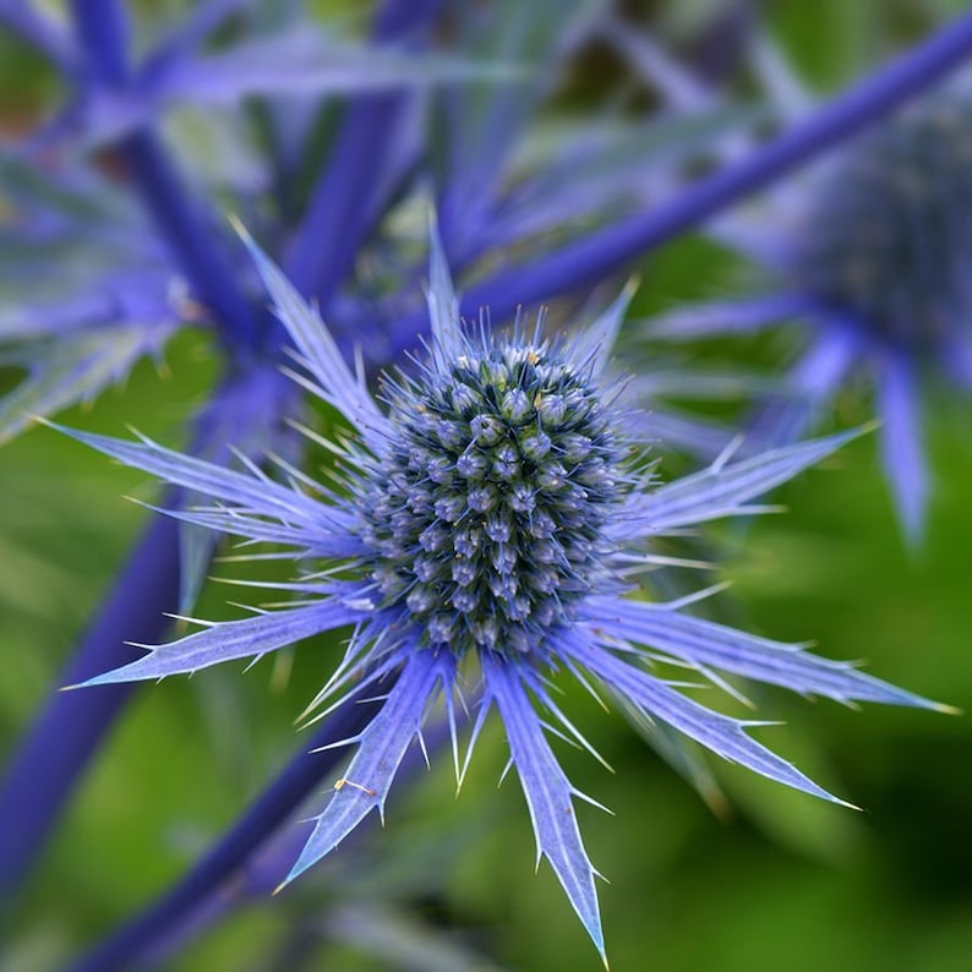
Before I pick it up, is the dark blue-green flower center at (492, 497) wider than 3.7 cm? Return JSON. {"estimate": false}
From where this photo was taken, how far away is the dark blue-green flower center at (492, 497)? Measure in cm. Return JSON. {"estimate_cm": 13.0}
